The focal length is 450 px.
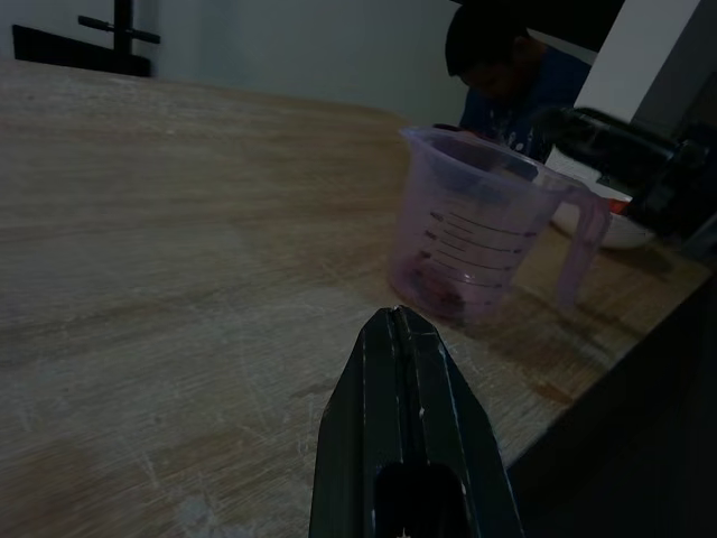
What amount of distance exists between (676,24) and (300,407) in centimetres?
78.8

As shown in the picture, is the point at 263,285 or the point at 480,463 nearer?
the point at 480,463

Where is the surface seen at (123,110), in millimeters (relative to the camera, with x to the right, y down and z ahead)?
(-258, -177, 485)

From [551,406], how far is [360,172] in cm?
35.6

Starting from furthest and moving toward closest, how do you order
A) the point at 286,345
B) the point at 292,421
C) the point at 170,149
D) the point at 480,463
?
1. the point at 170,149
2. the point at 286,345
3. the point at 292,421
4. the point at 480,463

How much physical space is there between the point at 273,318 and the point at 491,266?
137 mm

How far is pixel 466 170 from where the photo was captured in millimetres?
251

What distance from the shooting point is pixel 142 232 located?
28.9 cm

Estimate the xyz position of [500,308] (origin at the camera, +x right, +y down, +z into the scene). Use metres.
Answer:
(0.106, 0.027, 0.342)

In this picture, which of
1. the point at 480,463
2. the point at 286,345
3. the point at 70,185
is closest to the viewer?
the point at 480,463

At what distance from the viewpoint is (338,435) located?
2.91 inches

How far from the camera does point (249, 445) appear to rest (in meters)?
0.179

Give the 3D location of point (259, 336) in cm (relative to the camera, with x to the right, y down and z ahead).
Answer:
(-5.2, 3.3, 23.5)

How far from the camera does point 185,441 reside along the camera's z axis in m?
0.173

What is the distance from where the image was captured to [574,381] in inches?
11.31

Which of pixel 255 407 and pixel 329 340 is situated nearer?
pixel 255 407

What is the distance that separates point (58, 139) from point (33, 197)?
0.119 metres

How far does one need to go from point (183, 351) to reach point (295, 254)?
12.6 cm

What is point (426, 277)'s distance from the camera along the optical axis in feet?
0.978

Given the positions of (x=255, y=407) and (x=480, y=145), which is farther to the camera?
(x=480, y=145)

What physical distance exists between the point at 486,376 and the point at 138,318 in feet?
0.634

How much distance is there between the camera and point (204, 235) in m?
0.307

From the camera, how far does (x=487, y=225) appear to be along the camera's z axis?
0.264m
